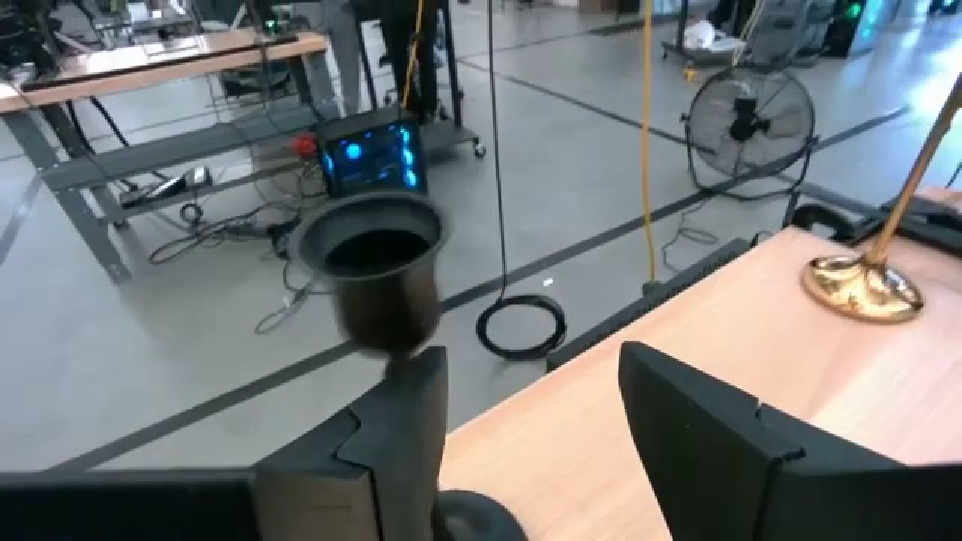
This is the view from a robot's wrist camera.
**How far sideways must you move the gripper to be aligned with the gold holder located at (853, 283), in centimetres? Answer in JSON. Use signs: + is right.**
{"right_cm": 22.9}

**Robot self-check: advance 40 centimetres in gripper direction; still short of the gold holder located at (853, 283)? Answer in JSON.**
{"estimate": false}

